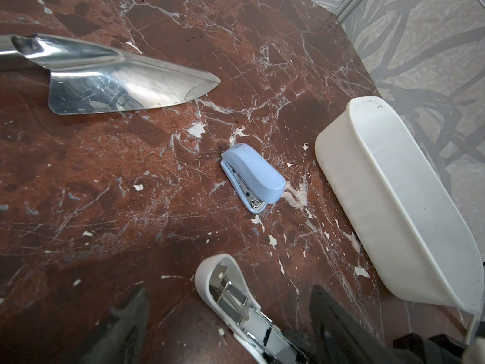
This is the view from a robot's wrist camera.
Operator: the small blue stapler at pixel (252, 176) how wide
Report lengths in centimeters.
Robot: 3.9 cm
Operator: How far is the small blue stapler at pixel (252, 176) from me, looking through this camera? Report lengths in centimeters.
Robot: 17.2 cm
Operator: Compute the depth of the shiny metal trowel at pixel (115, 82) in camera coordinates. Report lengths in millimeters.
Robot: 156 mm
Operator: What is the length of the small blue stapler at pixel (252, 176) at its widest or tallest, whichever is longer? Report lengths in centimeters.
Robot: 5.8 cm
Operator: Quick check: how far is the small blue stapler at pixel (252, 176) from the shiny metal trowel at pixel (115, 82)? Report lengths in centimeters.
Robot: 12.7 cm
